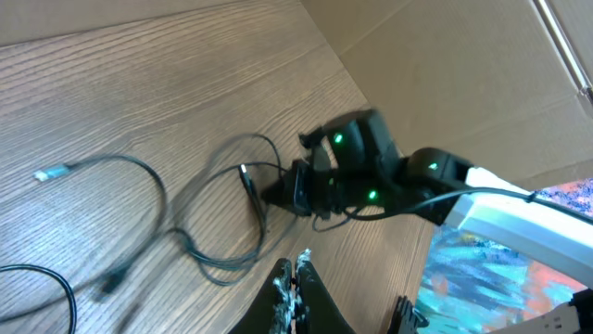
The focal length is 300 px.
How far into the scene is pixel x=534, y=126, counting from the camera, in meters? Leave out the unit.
0.723

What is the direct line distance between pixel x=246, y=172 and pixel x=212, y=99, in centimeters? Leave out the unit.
14.1

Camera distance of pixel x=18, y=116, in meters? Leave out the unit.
0.343

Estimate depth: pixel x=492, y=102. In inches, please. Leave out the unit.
29.2

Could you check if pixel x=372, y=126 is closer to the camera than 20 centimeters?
No.

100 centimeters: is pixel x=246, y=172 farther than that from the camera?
No.

